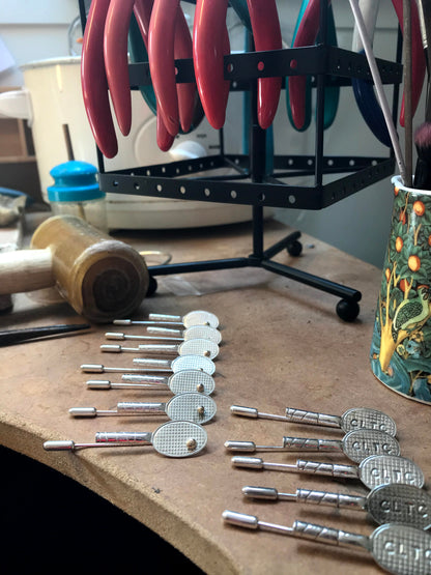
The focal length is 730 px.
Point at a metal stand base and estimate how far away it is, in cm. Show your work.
Pixel: (268, 264)
Endpoints: (150, 266), (360, 293)
Size in pixels = sqrt((360 - 150)^2 + (293 - 266)^2) = 212 px
Actual size: about 16.9 cm
Distance = focal length * actual size / size in pixels = 730 * 16.9 / 212 = 58.2 cm
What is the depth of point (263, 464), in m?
0.342
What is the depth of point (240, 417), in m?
0.383
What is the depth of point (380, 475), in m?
0.331
